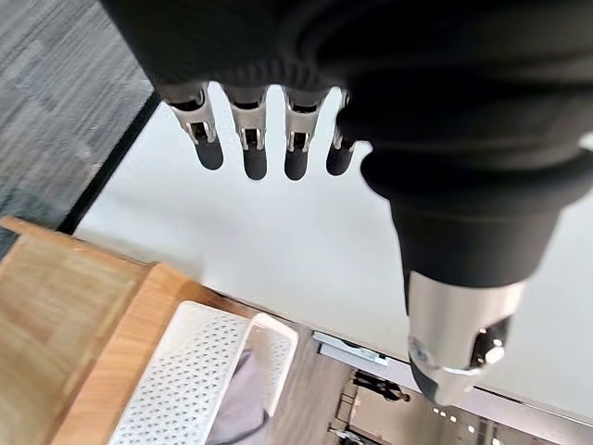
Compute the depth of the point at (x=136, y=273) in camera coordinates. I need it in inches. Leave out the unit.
14.6
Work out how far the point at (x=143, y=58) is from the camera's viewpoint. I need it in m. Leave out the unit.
0.075
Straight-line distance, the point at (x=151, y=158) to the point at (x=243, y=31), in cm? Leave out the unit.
66.8
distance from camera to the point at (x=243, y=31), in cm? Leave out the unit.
6.0
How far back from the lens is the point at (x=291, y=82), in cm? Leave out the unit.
7.3
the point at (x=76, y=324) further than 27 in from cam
Nope
